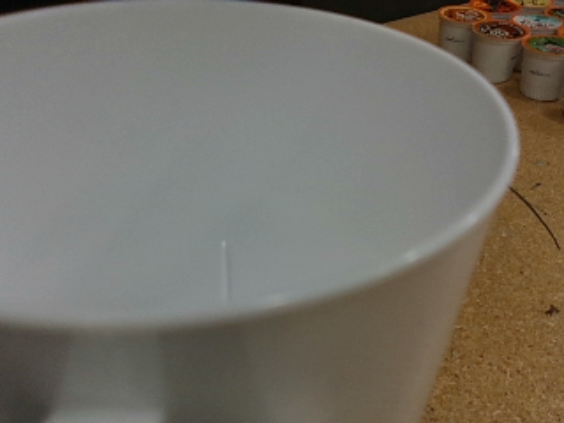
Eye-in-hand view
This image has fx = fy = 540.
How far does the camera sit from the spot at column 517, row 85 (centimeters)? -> 49.4 centimeters
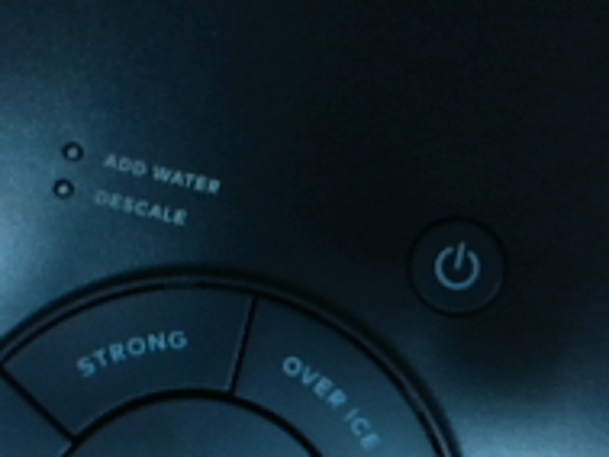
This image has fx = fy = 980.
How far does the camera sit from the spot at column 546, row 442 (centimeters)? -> 12.0 centimeters
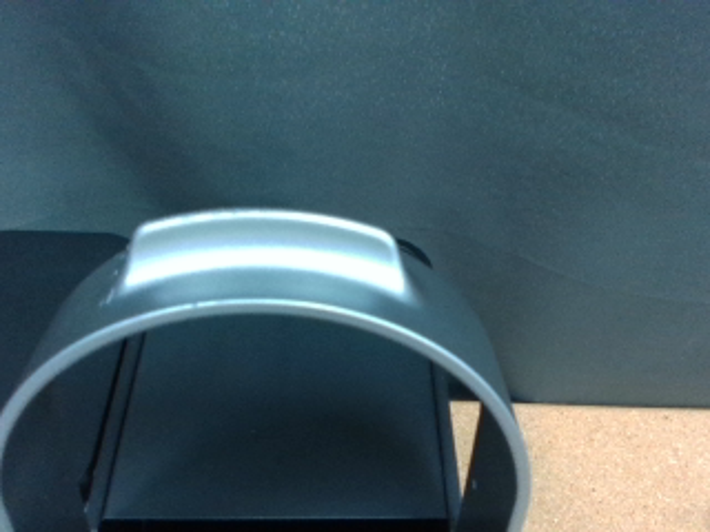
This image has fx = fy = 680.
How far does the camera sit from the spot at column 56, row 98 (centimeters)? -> 38.1 centimeters
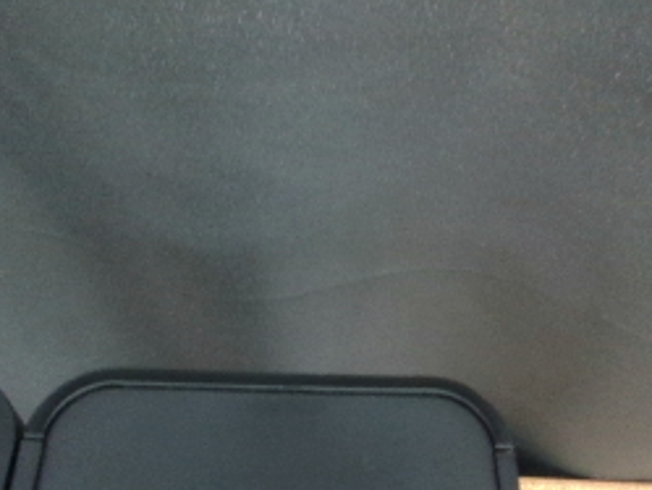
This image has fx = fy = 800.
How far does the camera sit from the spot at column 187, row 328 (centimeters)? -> 39.1 centimeters
